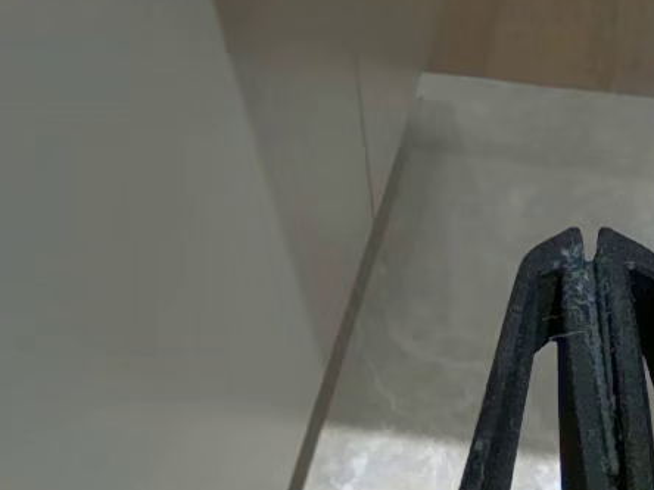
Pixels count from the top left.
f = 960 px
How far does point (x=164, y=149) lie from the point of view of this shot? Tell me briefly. The camera is separated from point (x=164, y=149) by 18.6in.
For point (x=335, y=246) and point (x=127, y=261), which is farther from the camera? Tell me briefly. Between point (x=335, y=246) and point (x=127, y=261), the more distant from the lens is point (x=335, y=246).
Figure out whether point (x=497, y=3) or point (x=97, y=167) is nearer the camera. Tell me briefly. Between point (x=97, y=167) and point (x=497, y=3), the one closer to the camera is point (x=97, y=167).
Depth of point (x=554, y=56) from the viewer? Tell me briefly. The z-distance from the camera to point (x=554, y=56) is 49.9in.
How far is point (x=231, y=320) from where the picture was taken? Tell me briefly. Measured from the camera, point (x=231, y=320) is 23.4in away.
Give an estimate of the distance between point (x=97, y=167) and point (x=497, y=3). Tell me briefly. distance from point (x=97, y=167) to point (x=497, y=3) is roughly 41.4in
